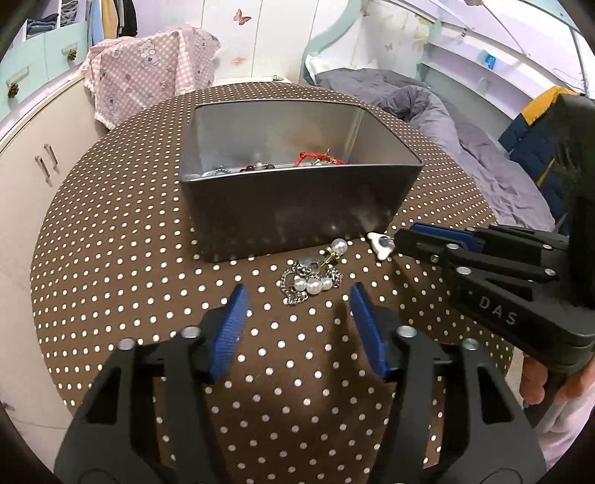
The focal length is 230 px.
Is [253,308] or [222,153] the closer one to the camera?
[253,308]

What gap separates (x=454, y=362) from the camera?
2.06 inches

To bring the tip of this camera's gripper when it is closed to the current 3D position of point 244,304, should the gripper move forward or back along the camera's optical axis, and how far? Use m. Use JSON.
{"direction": "back", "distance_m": 0.022}

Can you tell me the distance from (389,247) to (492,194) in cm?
83.4

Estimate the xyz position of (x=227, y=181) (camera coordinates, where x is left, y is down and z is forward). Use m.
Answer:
(0.031, -0.021, 0.094)

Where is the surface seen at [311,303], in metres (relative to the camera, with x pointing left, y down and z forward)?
(-0.008, 0.044, 0.132)

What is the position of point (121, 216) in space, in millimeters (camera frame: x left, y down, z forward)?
(145, -12, 147)

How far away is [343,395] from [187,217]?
0.513 ft

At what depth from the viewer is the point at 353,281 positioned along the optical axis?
0.477ft

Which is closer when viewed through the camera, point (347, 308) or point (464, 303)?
point (464, 303)

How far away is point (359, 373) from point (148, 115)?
0.392m

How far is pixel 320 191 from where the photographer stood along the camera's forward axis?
0.382 ft

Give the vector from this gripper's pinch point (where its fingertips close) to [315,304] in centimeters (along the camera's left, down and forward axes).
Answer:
(-1.0, 0.9, 0.1)

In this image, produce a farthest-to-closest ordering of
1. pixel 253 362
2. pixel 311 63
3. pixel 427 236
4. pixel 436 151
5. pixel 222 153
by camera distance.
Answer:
pixel 311 63
pixel 436 151
pixel 222 153
pixel 427 236
pixel 253 362

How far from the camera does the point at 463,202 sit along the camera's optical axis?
0.230 m

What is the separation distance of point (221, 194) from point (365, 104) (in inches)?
15.04

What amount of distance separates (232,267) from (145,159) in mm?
164

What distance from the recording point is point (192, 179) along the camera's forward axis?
89 mm

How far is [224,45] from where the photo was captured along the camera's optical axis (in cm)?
114.0

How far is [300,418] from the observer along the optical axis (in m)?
0.088

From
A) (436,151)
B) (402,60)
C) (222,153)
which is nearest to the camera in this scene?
(222,153)

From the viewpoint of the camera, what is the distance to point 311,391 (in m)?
0.099

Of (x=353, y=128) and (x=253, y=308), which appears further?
(x=353, y=128)

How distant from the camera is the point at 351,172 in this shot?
111 mm

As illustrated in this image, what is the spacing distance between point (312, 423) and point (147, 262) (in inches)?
5.50

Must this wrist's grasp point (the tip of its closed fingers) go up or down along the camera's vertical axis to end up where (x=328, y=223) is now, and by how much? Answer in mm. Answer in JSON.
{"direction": "up", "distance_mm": 39}

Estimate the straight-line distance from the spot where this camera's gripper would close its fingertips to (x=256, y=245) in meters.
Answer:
0.037
